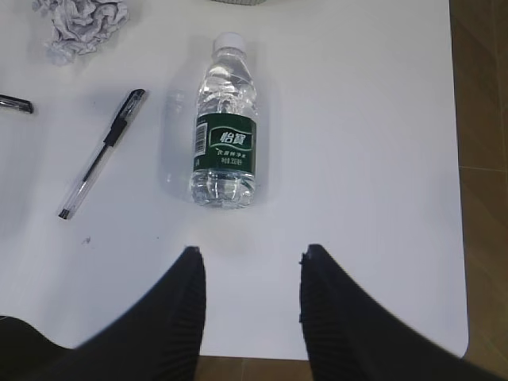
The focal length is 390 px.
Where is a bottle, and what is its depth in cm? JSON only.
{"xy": [223, 182], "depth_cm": 35.3}
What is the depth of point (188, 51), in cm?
43.6
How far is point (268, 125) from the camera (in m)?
0.429
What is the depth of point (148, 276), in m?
0.377
